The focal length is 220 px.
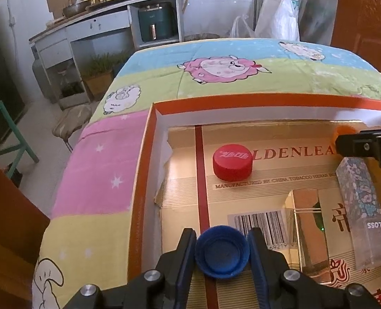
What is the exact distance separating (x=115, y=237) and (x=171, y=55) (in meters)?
0.338

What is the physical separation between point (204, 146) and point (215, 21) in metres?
1.838

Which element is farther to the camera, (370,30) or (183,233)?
(370,30)

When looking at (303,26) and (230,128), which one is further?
(303,26)

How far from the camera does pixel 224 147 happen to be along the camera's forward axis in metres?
0.161

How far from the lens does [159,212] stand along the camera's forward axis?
14.2 centimetres

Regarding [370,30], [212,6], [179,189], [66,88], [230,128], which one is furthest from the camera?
[66,88]

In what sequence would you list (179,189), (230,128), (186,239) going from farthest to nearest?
(230,128), (179,189), (186,239)

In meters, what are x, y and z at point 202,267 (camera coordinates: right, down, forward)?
(0.005, 0.058, 0.100)

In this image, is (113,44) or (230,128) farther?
(113,44)

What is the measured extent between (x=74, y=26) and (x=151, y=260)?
1679 mm

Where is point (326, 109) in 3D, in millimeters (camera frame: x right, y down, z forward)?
(133, -49, 181)

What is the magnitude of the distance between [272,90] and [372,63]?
67.3 centimetres

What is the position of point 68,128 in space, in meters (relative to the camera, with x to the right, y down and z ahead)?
(-0.629, -0.148, 0.977)

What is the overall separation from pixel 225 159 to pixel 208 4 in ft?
6.113

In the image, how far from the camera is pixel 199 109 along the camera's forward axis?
0.622 ft

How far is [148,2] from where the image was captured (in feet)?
3.942

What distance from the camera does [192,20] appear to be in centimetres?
158.8

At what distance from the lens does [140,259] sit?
105 mm

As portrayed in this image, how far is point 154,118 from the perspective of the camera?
182mm

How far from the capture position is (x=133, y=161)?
0.184 metres

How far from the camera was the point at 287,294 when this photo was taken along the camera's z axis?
2.31 inches

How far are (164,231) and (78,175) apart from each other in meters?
0.105
